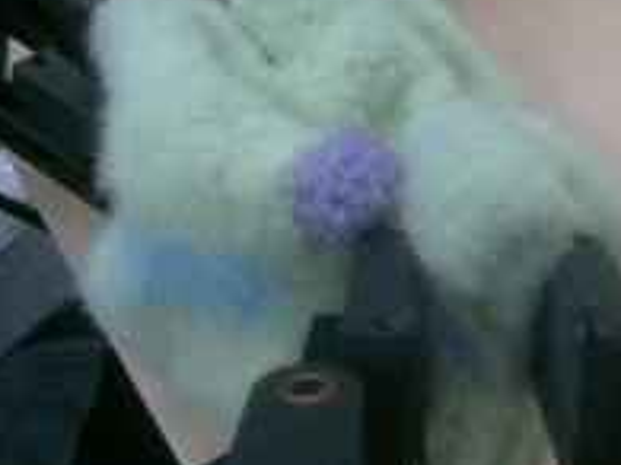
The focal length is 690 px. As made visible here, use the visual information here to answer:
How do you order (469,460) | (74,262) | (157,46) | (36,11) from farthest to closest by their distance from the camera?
(74,262) > (36,11) > (157,46) > (469,460)

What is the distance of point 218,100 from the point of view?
10.5 centimetres

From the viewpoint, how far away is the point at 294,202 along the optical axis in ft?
0.307

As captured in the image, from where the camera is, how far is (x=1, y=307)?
133.1 cm

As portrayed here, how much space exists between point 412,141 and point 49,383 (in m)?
0.278

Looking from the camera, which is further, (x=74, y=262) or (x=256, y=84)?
(x=74, y=262)

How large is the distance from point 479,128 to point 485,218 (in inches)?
0.63

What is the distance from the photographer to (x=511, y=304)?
85mm

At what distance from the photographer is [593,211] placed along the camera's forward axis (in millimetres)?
95

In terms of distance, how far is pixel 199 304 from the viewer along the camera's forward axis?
4.35 inches

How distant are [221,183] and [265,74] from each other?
0.026 m

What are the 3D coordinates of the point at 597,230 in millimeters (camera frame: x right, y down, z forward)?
(41, 0, 94)

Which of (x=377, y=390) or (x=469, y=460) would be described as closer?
(x=377, y=390)

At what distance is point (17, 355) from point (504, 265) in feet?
1.030

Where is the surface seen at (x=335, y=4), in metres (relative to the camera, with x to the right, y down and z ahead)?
(0.004, -0.036, 0.110)

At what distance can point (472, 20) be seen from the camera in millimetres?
225

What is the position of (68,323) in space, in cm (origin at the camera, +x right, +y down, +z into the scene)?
(-11.5, 4.4, 35.4)

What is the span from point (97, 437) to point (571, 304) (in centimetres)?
26.9

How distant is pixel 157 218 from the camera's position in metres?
0.112

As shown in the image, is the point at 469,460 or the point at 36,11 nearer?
the point at 469,460

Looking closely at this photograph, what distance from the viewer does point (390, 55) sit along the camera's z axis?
0.331 feet

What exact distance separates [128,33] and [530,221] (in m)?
0.078

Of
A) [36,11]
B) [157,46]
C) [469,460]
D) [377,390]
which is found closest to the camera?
[377,390]
